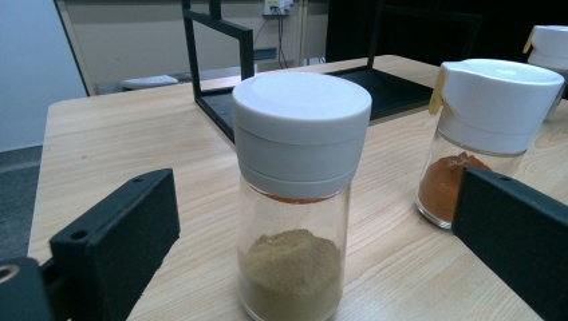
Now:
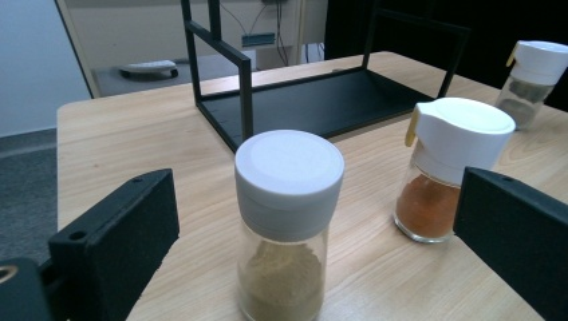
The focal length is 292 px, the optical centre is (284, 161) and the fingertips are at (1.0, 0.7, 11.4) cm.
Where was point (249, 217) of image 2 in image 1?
[252, 167]
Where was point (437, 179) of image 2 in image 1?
[469, 149]
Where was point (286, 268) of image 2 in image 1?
[296, 252]
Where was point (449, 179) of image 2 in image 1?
[484, 147]
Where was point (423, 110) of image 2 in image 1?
[452, 67]
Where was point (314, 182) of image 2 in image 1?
[333, 110]
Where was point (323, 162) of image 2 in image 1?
[343, 95]
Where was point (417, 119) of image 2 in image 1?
[444, 78]
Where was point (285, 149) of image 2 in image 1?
[296, 84]
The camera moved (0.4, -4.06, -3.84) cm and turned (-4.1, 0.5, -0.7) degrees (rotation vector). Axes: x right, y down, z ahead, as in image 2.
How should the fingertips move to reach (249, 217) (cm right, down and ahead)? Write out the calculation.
In image 1: (252, 167)
Lens distortion: small
With the camera's turn undone = (252, 167) rotated by (4.1, -0.5, 0.7) degrees = (249, 146)
Shift in y = 146 - 217 = -71 px
Pixels from centre = 146 - 161 = -15 px
Depth = (focal length · move down - pixels from centre · move ahead) / shift = (292 · (-4.06) - (-15) · (-3.84)) / (-71) = (-1185.52 - 57.6) / (-71) = -1243.12 / (-71) = 17.5 cm
Right of the camera = (x - centre x) · depth / focal length = (249 - 284) · 17.5 / 292 = -2.1 cm
Down from the camera = (y - centre y) · depth / focal length = (217 - 161) · 17.5 / 292 = 3.4 cm
Offset = (right, down, depth) - fingertips = (-2.1, 3.4, 17.5) - (1.0, 0.7, 11.4) = (-3.1, 2.7, 6.1) cm
If I closed now, would that point be between the fingertips? no
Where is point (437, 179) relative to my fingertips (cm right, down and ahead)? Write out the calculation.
In image 1: (469, 149)
Lens distortion: small
With the camera's turn undone = (469, 149) rotated by (4.1, -0.5, 0.7) degrees = (467, 130)
Shift in y = 130 - 179 = -49 px
Pixels from centre = 130 - 161 = -31 px
Depth = (focal length · move down - pixels from centre · move ahead) / shift = (292 · (-4.06) - (-31) · (-3.84)) / (-49) = (-1185.52 - 119.04) / (-49) = -1304.56 / (-49) = 26.6 cm
Right of the camera = (x - centre x) · depth / focal length = (437 - 284) · 26.6 / 292 = 13.9 cm
Down from the camera = (y - centre y) · depth / focal length = (179 - 161) · 26.6 / 292 = 1.6 cm
Offset = (right, down, depth) - fingertips = (13.9, 1.6, 26.6) - (1.0, 0.7, 11.4) = (12.9, 0.9, 15.2) cm
If I closed now, would that point be between the fingertips? no
